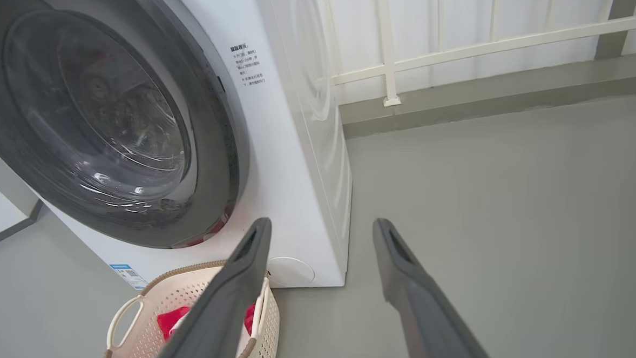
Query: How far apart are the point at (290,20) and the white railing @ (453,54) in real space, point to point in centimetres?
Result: about 98.0 centimetres
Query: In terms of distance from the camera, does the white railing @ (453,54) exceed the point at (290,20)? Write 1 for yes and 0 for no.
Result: 1
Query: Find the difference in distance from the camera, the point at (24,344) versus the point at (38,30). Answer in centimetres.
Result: about 30.7 centimetres
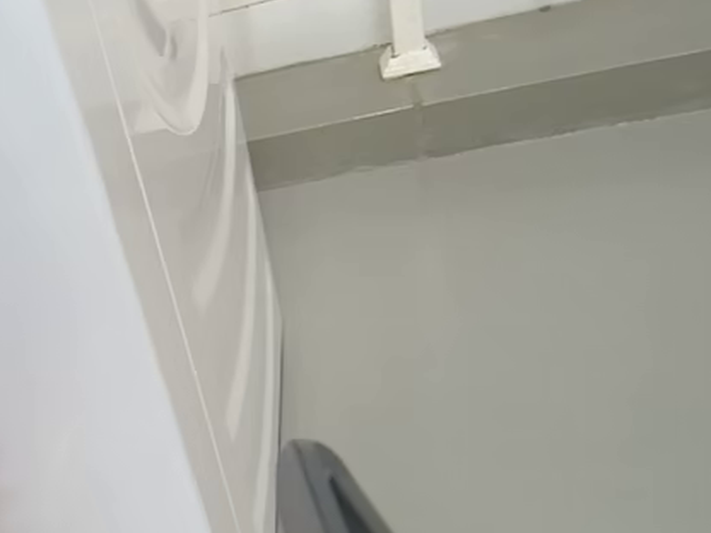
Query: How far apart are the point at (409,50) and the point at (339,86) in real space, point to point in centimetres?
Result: about 9.6 centimetres
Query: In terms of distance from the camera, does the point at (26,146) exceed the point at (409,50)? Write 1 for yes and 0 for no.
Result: 0
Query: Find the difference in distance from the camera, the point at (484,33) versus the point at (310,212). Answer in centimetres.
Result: about 20.8 centimetres
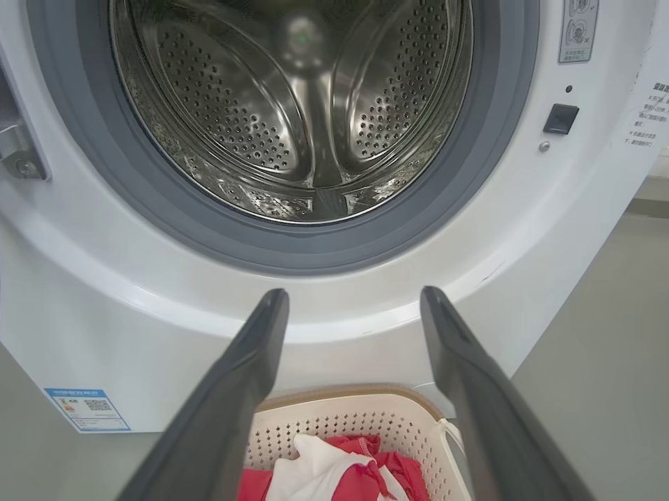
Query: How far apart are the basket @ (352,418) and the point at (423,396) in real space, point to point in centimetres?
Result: about 9.6 centimetres
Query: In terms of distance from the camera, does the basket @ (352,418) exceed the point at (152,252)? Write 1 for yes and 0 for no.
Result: 1
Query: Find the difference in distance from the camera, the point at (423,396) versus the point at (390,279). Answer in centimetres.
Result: about 6.7 centimetres
